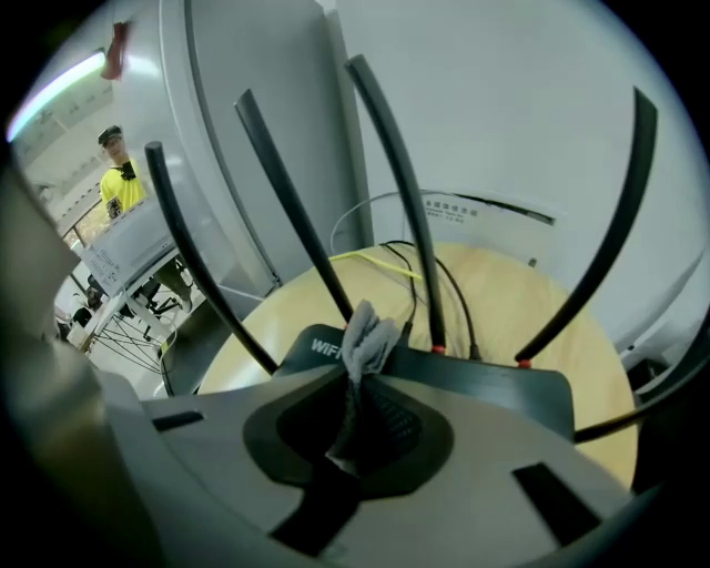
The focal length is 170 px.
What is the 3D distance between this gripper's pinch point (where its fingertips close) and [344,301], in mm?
51

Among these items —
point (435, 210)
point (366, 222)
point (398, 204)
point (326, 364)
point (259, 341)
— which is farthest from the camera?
point (366, 222)

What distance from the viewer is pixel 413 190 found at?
0.221 ft

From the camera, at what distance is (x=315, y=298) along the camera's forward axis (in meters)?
0.245

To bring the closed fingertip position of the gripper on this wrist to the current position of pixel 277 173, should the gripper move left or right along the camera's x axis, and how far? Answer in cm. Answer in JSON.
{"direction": "left", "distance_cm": 3.6}

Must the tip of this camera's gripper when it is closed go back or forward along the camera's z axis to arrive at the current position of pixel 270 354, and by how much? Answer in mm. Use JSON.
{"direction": "forward", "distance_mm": 80}

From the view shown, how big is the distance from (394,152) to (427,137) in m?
0.310

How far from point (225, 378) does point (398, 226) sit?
17.74 inches

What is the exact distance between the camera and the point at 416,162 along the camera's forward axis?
0.285 m

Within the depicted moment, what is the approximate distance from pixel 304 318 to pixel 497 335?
0.245 meters

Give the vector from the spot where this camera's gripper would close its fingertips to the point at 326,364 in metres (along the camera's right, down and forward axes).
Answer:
(-0.015, 0.013, 0.019)

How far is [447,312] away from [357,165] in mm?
602

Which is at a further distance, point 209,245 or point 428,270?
point 209,245

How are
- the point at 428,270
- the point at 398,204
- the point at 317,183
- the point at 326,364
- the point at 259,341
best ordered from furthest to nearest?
the point at 317,183 → the point at 398,204 → the point at 259,341 → the point at 326,364 → the point at 428,270

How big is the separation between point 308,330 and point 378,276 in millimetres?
145

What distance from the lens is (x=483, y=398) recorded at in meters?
0.085

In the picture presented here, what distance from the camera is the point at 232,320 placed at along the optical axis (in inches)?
3.90

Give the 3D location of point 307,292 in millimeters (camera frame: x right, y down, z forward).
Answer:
(-73, 16, 259)

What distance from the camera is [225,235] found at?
8.69 inches

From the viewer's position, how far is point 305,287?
0.268 metres

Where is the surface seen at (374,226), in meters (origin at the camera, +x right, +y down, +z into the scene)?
(0.057, -0.154, 0.452)

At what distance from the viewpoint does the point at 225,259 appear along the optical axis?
0.273 metres

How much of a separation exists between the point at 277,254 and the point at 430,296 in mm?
326

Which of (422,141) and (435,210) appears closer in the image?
(422,141)

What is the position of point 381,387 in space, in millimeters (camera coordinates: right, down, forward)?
(15, 58, 82)

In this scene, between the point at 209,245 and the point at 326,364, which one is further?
the point at 209,245

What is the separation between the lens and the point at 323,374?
89 millimetres
